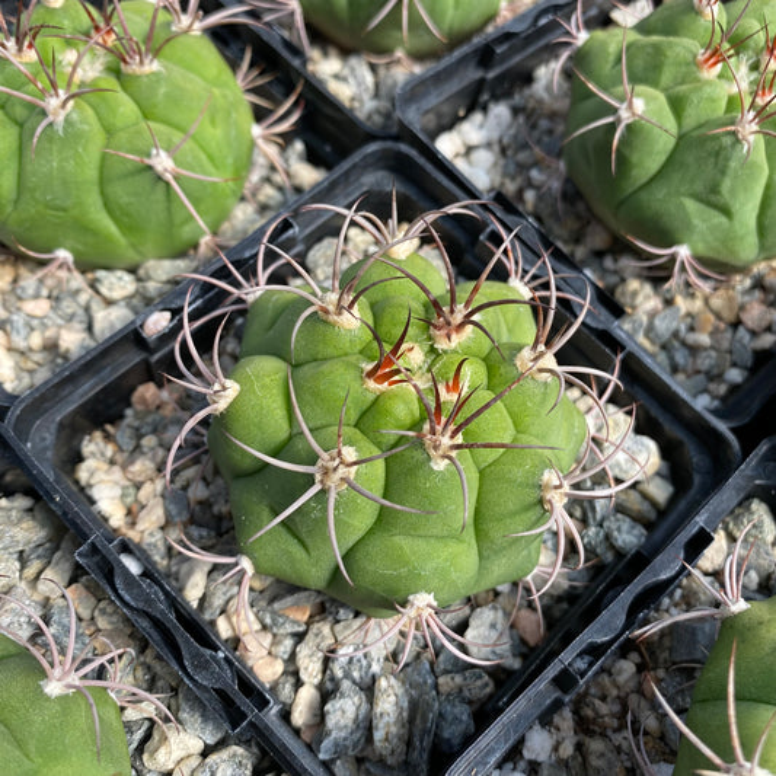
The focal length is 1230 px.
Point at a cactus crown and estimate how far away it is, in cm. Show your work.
Location: (402, 420)
Edge pixels: (227, 262), (581, 559)
Size in the image = √((581 − 227)² + (559 − 262)²) = 462 px
True size ≈ 5.8 cm
Distance = focal length × true size / size in the image = 1230 × 5.8 / 462 = 15.4 cm
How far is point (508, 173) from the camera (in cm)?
22.3
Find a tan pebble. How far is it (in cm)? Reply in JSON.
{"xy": [194, 580], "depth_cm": 18.0}
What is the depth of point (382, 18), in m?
0.213
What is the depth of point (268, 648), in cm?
17.8
